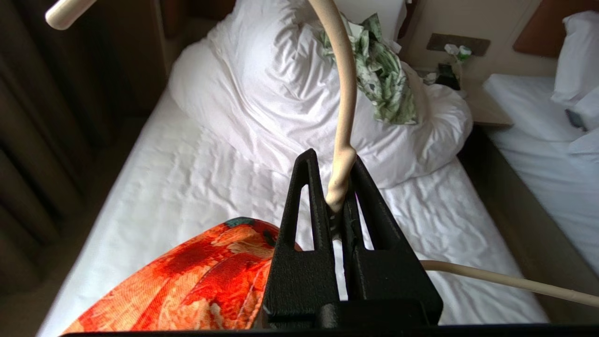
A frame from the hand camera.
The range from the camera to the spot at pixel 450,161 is one thousand one hundred twenty-seven millimetres.
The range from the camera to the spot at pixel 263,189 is nine hundred fifty millimetres.
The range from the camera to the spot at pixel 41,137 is one thousand three hundred twenty millimetres.
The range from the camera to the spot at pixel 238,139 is one thousand thirty-two millimetres.
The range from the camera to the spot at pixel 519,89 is one thousand six hundred ninety millimetres.
